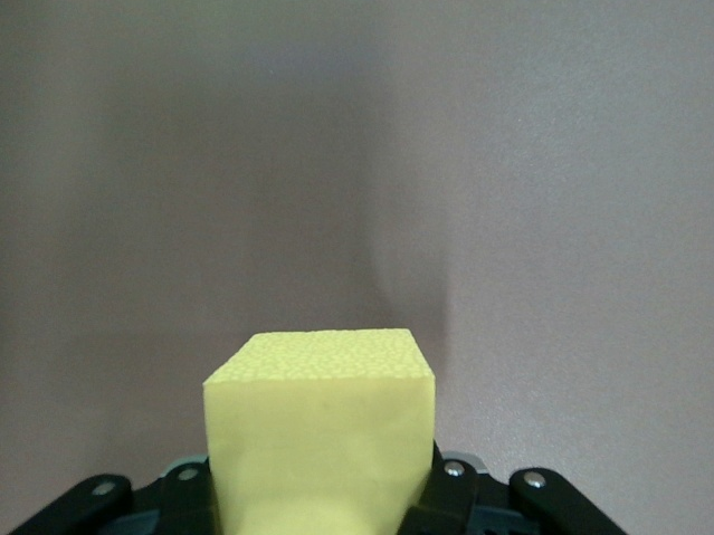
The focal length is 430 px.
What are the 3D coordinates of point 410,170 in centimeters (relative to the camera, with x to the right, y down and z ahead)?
(2.4, -4.4, 19.5)

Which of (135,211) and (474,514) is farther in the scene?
(135,211)

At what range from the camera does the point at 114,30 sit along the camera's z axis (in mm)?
215

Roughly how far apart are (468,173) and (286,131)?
0.282 ft

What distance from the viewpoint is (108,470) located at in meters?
0.20

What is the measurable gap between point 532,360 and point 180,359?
15.8 cm

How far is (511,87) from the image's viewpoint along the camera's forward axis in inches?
7.59

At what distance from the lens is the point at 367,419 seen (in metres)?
0.11

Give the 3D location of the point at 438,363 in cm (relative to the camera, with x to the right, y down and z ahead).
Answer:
(3.5, 4.2, 18.8)

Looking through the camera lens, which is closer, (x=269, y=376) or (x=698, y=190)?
(x=269, y=376)

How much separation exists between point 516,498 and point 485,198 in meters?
0.12

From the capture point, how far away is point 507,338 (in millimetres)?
185

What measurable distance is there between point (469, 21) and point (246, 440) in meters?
0.20

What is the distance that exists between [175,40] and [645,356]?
0.26m

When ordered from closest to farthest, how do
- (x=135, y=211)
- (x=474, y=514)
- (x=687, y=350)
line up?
1. (x=474, y=514)
2. (x=687, y=350)
3. (x=135, y=211)

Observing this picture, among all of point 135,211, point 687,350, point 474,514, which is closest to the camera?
point 474,514

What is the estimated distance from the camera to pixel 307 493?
106mm

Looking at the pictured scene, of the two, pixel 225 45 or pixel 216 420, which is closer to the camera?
pixel 216 420

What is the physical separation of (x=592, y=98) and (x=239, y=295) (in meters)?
0.18

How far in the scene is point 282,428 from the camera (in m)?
0.11

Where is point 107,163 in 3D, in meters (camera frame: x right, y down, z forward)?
(-0.121, -0.051, 0.210)

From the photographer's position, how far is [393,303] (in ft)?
0.63

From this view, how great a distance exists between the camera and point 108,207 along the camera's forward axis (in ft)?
0.68
